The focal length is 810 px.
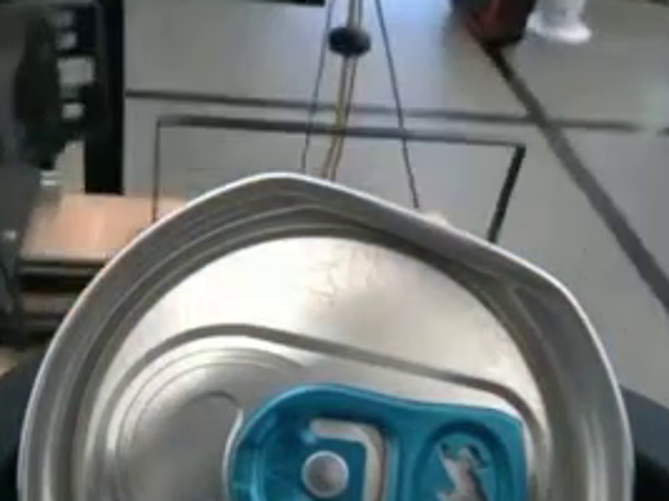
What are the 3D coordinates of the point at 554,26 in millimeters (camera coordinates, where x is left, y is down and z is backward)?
(-926, -964, -3604)

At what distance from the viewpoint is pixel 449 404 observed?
0.07m

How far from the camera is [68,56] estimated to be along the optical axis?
30.1 centimetres

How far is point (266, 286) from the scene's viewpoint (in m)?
0.08

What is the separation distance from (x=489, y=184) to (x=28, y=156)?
228.5cm

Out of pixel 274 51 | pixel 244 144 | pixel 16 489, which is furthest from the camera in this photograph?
pixel 274 51

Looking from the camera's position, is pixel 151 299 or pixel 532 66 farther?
pixel 532 66

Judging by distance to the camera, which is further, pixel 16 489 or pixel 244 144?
pixel 244 144

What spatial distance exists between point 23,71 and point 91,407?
0.23 metres

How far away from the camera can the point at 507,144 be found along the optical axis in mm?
2575

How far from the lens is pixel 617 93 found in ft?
10.45

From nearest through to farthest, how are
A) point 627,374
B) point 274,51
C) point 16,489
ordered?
1. point 16,489
2. point 627,374
3. point 274,51

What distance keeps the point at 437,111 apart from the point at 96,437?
285.2cm

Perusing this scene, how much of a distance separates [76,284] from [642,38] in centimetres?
360.5

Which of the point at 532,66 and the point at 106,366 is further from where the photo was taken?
the point at 532,66

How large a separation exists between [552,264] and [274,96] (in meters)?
1.09

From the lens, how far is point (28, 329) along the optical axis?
516 millimetres

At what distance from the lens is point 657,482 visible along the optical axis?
72 millimetres

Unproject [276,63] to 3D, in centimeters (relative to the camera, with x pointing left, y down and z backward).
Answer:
(21.9, -68.5, -295.6)

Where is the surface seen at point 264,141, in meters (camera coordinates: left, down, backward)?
(0.223, -0.336, -2.490)

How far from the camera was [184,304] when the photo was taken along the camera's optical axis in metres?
0.08

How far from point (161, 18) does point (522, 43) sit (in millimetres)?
1488

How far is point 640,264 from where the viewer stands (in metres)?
2.29
